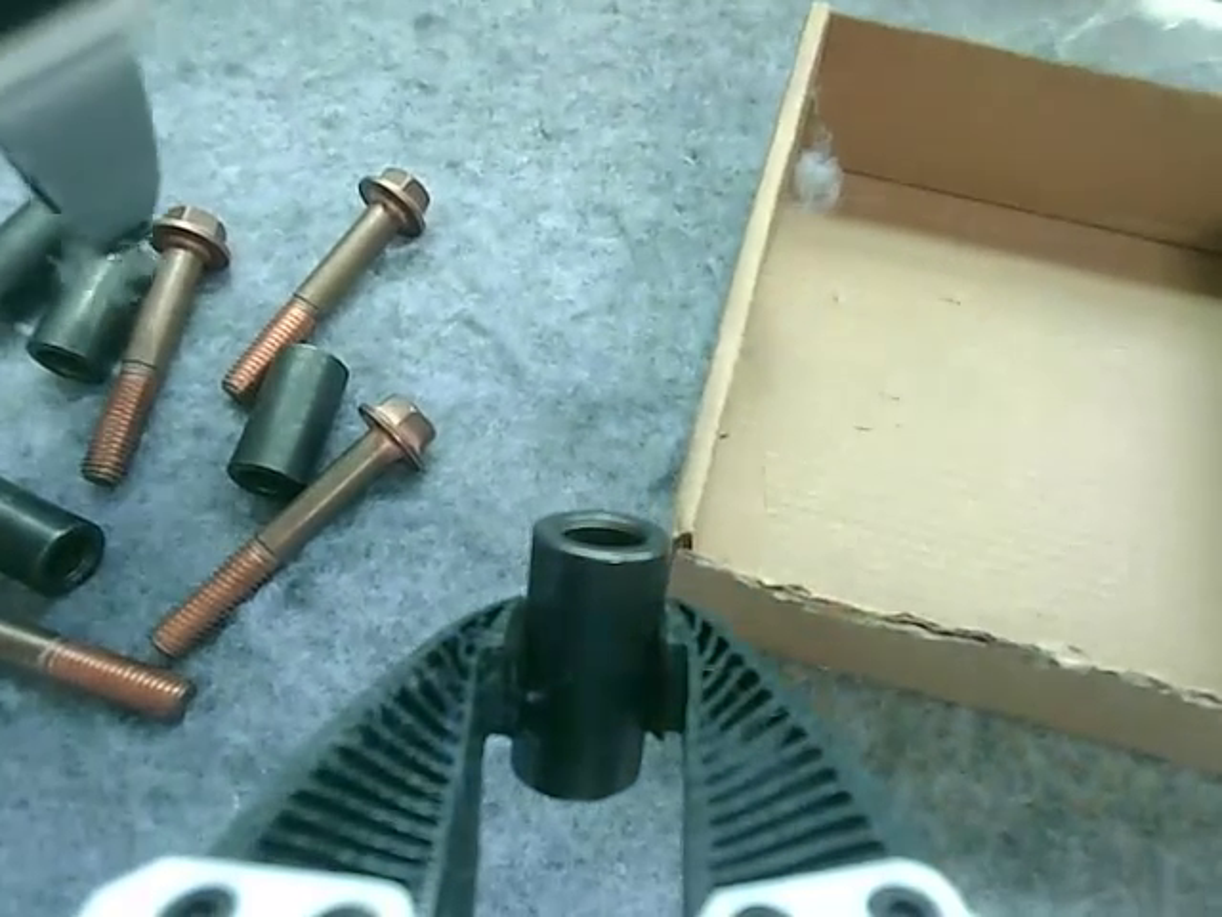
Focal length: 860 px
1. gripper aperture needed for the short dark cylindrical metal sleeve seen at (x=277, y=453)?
0.7 in
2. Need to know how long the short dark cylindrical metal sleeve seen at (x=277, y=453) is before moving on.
1.4 in
